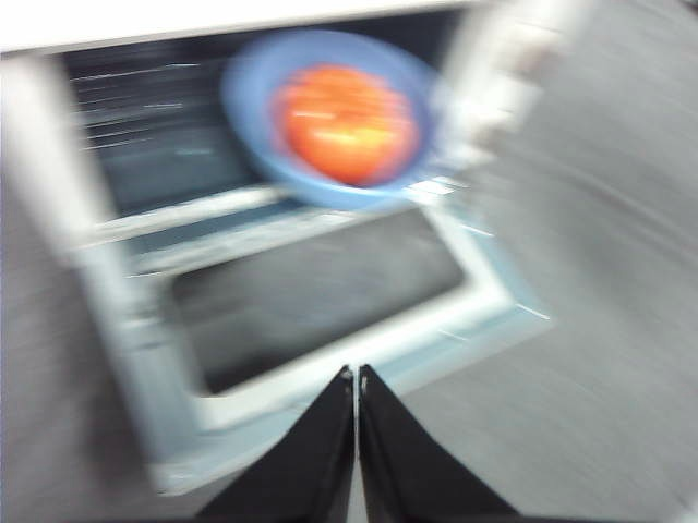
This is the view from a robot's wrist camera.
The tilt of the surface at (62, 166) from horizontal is 89°.
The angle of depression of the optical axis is 57°.
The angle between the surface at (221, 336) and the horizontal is 1°.
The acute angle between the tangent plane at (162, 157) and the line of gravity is 43°.
